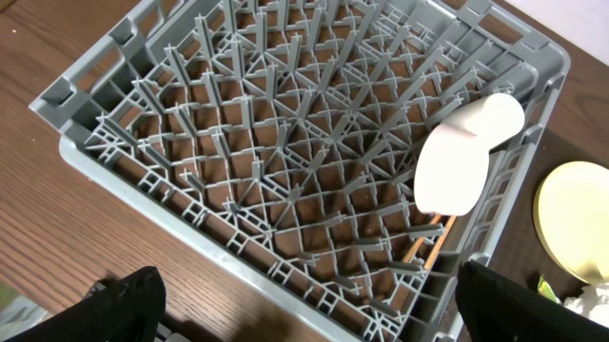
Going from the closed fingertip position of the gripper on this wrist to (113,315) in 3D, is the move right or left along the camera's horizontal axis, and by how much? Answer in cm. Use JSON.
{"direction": "left", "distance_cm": 3.9}

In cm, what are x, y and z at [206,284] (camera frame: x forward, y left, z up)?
(37.7, 12.4, -13.8)

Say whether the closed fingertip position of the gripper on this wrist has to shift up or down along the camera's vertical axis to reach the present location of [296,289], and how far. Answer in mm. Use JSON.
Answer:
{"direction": "down", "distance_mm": 113}

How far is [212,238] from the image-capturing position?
384mm

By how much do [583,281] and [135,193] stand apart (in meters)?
0.613

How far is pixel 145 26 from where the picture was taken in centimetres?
39.2

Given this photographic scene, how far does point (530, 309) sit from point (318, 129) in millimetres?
378

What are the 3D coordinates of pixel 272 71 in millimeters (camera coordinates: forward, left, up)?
(379, 42, 123)

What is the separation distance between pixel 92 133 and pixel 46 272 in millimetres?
171

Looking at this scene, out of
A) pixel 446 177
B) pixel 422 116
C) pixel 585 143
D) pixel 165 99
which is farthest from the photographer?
pixel 585 143

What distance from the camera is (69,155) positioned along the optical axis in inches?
13.76

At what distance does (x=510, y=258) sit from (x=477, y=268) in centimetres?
43.6

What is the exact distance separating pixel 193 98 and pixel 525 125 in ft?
1.491

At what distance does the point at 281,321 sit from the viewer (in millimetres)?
380

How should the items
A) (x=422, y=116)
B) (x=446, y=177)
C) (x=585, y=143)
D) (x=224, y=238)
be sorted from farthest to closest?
(x=585, y=143) → (x=422, y=116) → (x=224, y=238) → (x=446, y=177)

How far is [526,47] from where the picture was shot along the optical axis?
0.447 m

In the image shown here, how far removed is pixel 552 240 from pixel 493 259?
0.101 metres

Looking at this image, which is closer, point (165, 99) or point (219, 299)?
point (219, 299)

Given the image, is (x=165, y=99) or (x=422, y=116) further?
(x=422, y=116)

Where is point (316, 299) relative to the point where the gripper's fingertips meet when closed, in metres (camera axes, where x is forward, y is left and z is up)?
(0.287, -0.012, -0.125)

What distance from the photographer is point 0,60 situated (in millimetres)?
412

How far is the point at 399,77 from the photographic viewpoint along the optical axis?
18.71 inches

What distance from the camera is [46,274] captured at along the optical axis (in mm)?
355

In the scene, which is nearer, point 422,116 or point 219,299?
point 219,299

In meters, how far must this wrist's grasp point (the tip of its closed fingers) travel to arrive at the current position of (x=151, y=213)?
0.307

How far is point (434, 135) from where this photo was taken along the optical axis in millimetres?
358

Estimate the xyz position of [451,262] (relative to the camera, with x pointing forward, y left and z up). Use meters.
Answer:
(0.382, -0.179, -0.113)
